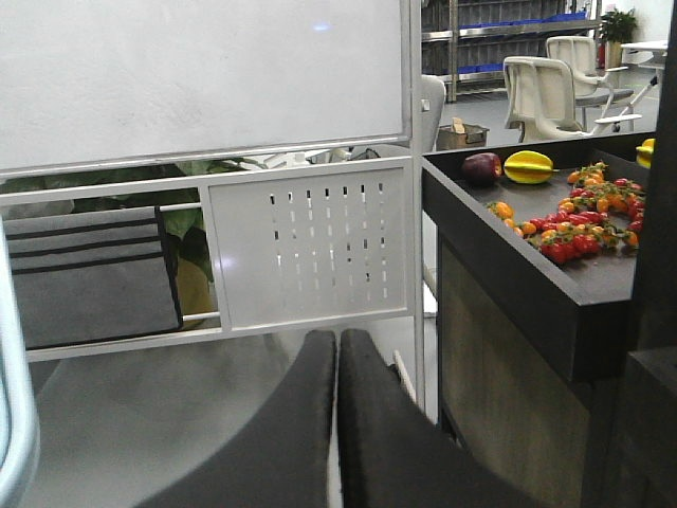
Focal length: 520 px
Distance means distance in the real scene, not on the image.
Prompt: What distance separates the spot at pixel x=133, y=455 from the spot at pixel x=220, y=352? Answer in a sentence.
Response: The distance from the spot at pixel x=133, y=455 to the spot at pixel x=220, y=352 is 0.49 meters.

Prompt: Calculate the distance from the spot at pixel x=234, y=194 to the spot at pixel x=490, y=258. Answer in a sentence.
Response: The distance separating the spot at pixel x=234, y=194 and the spot at pixel x=490, y=258 is roughly 0.56 meters.

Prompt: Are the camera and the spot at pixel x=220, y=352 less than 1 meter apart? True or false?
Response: False.

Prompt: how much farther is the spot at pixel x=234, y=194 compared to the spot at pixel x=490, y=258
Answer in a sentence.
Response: From the camera, the spot at pixel x=234, y=194 is more distant than the spot at pixel x=490, y=258 by 0.31 meters.

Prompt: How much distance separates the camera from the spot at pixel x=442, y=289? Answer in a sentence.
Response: The spot at pixel x=442, y=289 is at a depth of 1.23 meters.

